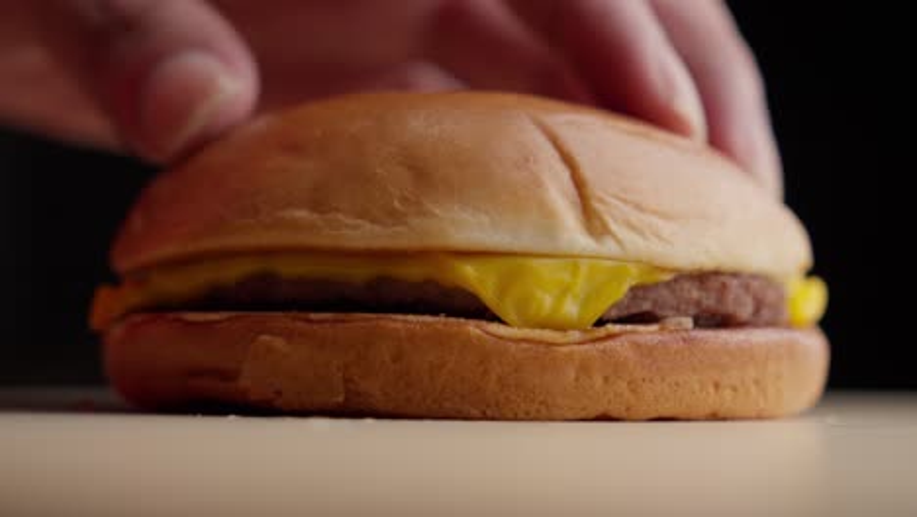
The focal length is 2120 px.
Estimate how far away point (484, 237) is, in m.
0.29
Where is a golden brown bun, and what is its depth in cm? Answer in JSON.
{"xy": [459, 367], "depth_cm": 29.4}
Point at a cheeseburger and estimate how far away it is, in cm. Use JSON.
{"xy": [463, 269], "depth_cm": 29.3}
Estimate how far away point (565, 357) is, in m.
0.29
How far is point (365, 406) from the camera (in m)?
0.30
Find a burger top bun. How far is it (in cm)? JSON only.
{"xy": [465, 187], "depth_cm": 29.5}
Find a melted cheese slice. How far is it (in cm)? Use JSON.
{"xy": [457, 271], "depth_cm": 29.3}
